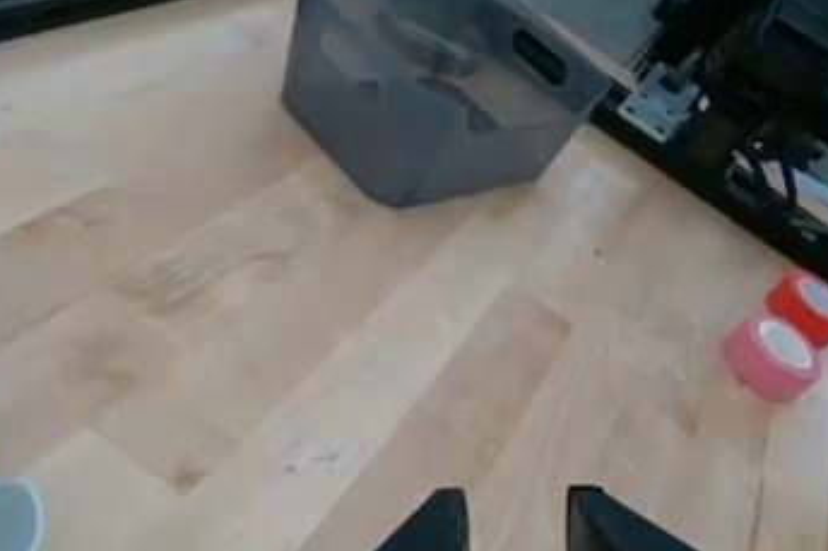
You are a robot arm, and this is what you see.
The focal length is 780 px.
fingertips to the grey bin @ column 427, row 126, forward component along the tool axis only in mm? Format: JSON -> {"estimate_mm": 352}
Operator question: is the grey bin @ column 427, row 126 to the gripper's left in this view? Format: JSON -> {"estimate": true}
Self-check: in my camera frame, up or down to aim at the grey bin @ column 427, row 126? Format: JSON -> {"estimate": "up"}
